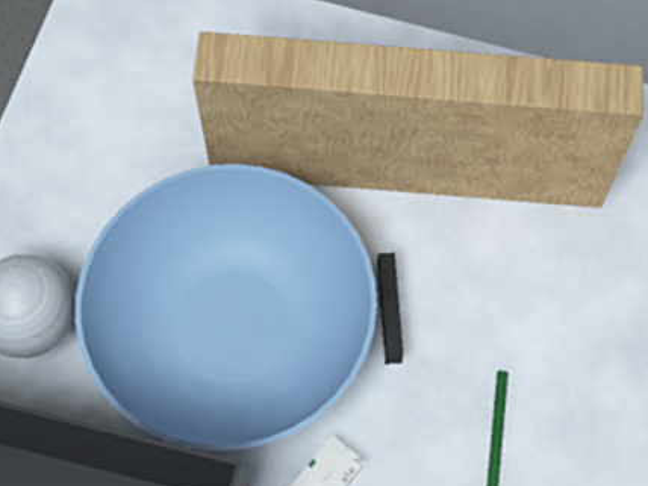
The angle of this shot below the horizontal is 69 degrees.
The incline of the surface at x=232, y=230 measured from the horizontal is 41 degrees.
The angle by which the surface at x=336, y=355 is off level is 50 degrees.
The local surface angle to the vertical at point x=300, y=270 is 54 degrees.
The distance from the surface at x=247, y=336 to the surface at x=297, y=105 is 14cm.
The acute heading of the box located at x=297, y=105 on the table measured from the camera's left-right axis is 5 degrees.
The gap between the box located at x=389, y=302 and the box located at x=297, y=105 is 5cm.
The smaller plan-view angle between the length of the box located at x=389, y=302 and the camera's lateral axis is 87 degrees.
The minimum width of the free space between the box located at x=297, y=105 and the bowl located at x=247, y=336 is 1cm.
